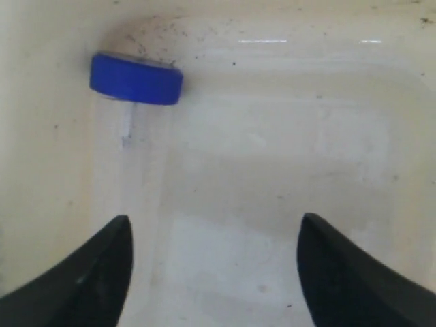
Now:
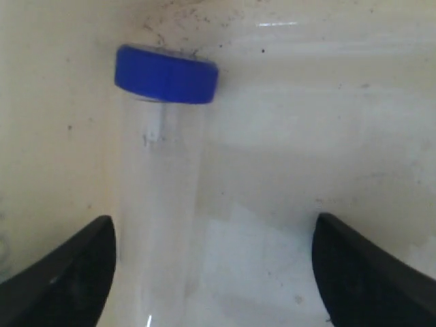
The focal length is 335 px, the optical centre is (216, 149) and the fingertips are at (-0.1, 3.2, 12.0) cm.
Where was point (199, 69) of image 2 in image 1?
[165, 76]
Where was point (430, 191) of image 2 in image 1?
[374, 187]
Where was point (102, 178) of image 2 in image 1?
[82, 176]
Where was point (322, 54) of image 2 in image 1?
[283, 68]
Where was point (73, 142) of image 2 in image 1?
[59, 142]
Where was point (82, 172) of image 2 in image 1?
[65, 170]
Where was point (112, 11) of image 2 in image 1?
[100, 23]
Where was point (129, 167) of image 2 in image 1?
[103, 165]
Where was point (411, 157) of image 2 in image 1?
[358, 159]
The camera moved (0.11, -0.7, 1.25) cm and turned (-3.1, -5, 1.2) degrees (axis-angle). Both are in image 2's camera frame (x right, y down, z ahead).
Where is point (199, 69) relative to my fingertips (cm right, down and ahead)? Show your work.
Match in image 1: (165, 76)
Lens distortion: too large to triangulate
Estimated depth: about 11.1 cm
Right of the camera = (x - centre x) * depth / focal length = (199 - 216) * 11.1 / 335 = -0.6 cm
Down from the camera = (y - centre y) * depth / focal length = (69 - 149) * 11.1 / 335 = -2.7 cm
Offset = (right, down, depth) - fingertips = (-0.6, -2.7, 11.1) - (-0.1, 3.2, 12.0) = (-0.5, -5.9, -0.9) cm
Between the fingers? no
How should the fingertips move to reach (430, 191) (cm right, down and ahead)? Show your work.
Match in image 1: (374, 187)
Lens distortion: small
Corrected for the turn = (374, 187) rotated by (3.1, 5, -1.2) degrees = (411, 166)
Shift in y = 166 - 191 = -25 px
Pixels from centre = 166 - 149 = 17 px
Depth = (focal length * move down - pixels from centre * move ahead) / shift = (335 * (-0.7) - 17 * 1.25) / (-25) = (-234.5 - 21.25) / (-25) = -255.75 / (-25) = 10.2 cm
Right of the camera = (x - centre x) * depth / focal length = (430 - 216) * 10.2 / 335 = 6.5 cm
Down from the camera = (y - centre y) * depth / focal length = (191 - 149) * 10.2 / 335 = 1.3 cm
Offset = (right, down, depth) - fingertips = (6.5, 1.3, 10.2) - (-0.1, 3.2, 12.0) = (6.6, -1.9, -1.8) cm
Between the fingers? no
